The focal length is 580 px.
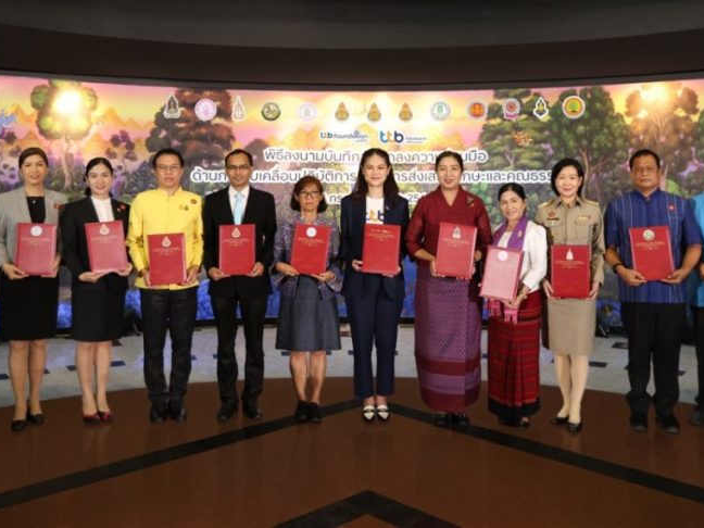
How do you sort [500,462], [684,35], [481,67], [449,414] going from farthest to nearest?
[481,67]
[684,35]
[449,414]
[500,462]

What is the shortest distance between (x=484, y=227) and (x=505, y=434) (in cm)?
120

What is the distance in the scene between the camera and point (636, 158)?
3.39m

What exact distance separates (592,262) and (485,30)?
2907mm

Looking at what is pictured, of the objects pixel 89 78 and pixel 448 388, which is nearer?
pixel 448 388

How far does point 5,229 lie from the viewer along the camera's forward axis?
337 centimetres

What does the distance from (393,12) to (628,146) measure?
325 cm

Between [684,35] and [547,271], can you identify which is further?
[684,35]

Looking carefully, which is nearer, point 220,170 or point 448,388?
point 448,388

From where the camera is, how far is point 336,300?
3604 millimetres

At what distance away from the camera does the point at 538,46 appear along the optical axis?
5413mm

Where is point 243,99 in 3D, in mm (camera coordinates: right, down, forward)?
(-1317, -2009, 7067)

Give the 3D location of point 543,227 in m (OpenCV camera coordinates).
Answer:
(1.11, -0.21, 3.34)

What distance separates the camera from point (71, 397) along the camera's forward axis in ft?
13.7

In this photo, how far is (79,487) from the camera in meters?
2.66

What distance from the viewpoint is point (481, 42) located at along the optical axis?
5.36 m

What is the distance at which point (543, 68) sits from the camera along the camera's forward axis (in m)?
6.19

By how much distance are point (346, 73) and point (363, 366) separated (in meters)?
4.03

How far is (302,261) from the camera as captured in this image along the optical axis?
3.38 metres

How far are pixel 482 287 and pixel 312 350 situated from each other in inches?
42.2

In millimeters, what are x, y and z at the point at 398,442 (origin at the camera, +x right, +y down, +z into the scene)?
(258, 993, 3217)

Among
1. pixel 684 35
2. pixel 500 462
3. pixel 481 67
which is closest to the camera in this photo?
pixel 500 462

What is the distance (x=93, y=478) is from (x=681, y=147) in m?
6.51
